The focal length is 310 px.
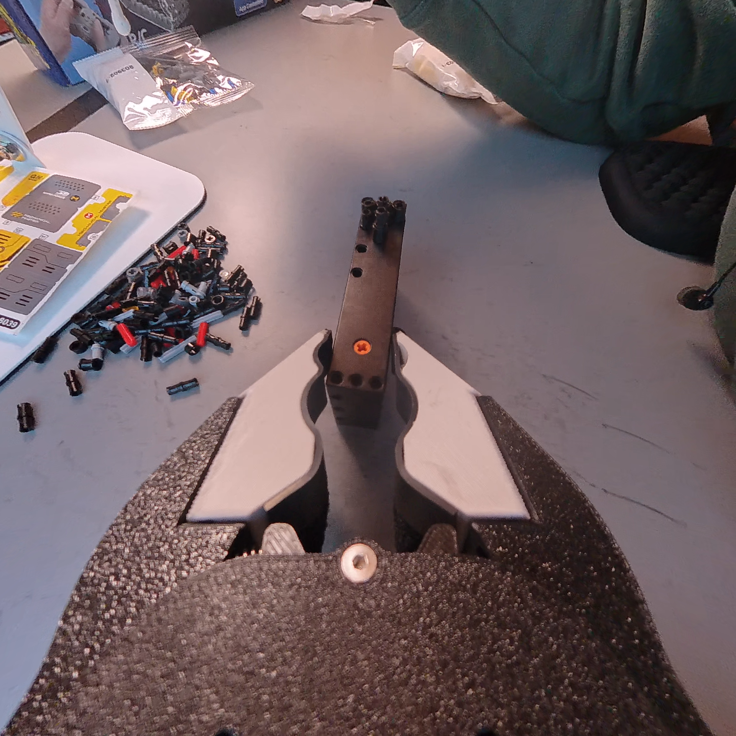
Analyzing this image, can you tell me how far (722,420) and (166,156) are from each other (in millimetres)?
451

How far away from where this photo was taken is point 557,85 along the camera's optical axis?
0.263 meters

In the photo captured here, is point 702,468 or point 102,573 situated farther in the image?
point 702,468

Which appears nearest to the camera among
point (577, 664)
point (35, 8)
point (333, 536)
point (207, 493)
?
point (577, 664)

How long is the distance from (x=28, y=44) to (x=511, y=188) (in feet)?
1.545

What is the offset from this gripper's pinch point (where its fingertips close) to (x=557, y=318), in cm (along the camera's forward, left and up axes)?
(5.9, -12.9, 1.9)

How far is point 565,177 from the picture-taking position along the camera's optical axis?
0.281 metres

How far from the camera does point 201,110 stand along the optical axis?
304 millimetres

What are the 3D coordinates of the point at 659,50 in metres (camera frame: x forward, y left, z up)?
(0.234, -0.221, 0.241)

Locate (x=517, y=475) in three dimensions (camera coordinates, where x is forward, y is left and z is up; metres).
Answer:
(0.072, -0.035, -0.025)

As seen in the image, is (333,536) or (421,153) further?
(421,153)

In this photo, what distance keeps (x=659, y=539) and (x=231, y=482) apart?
0.204 metres

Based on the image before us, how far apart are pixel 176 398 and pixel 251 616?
0.527 ft

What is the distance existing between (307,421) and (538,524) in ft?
0.194

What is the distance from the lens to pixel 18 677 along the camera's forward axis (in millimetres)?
123

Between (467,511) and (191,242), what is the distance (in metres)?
0.247

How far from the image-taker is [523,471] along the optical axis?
73mm

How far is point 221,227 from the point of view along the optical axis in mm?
236

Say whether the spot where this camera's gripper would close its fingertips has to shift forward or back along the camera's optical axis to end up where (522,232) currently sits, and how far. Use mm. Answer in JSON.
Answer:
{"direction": "forward", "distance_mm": 94}

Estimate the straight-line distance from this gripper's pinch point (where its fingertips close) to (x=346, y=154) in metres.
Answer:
0.225

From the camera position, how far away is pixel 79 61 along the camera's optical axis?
300mm

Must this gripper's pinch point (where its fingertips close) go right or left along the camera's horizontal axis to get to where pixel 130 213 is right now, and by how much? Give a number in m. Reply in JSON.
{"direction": "left", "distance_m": 0.179}

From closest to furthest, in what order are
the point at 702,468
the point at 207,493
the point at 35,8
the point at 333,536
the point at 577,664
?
the point at 577,664 → the point at 207,493 → the point at 333,536 → the point at 702,468 → the point at 35,8

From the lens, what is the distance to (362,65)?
35.7 cm

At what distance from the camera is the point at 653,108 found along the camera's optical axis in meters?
0.269

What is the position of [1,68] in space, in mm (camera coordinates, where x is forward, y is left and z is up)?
(323, 384, 313)

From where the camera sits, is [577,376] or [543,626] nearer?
[543,626]
